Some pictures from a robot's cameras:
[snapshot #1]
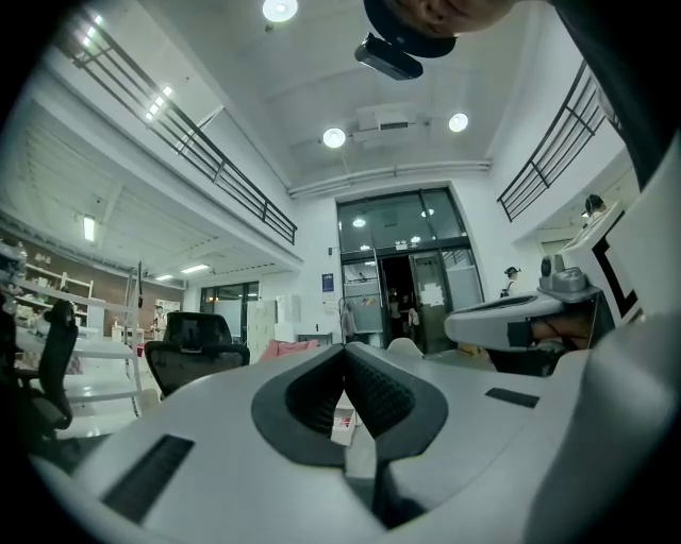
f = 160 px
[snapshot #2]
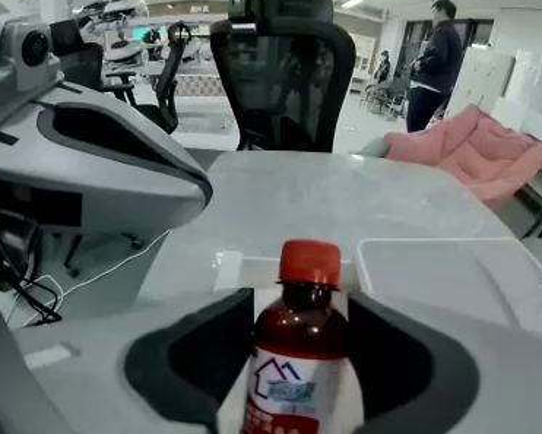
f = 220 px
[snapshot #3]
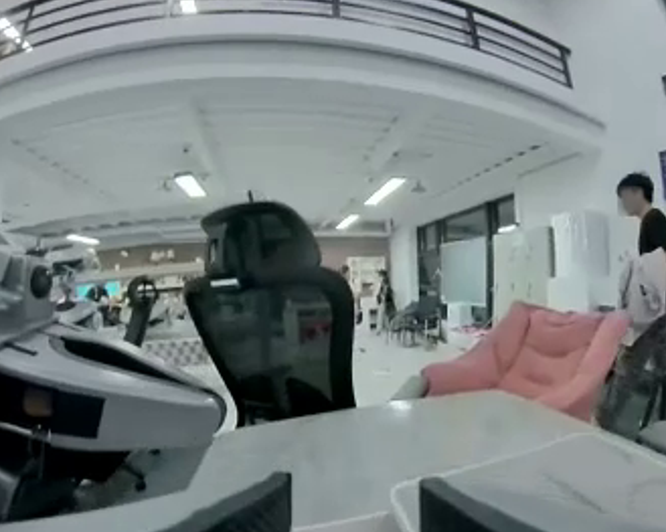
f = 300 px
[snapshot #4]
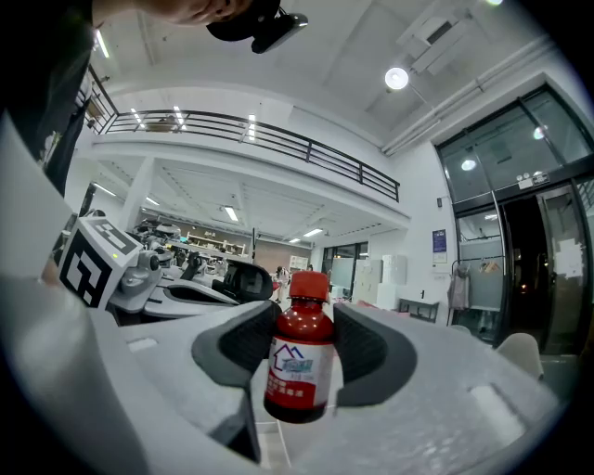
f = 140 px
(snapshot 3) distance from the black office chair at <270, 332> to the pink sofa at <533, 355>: 1.27 meters.
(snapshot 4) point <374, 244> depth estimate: 3.93 meters.
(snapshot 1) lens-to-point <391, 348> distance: 1.82 meters.
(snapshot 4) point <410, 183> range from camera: 3.01 meters.
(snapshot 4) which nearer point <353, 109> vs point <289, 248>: Point <353, 109>.
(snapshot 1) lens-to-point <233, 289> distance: 5.05 meters.
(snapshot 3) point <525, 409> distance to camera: 0.50 meters.
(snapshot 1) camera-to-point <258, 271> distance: 4.51 meters.
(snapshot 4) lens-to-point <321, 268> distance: 6.59 meters.
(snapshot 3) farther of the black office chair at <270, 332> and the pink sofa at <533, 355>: The pink sofa.
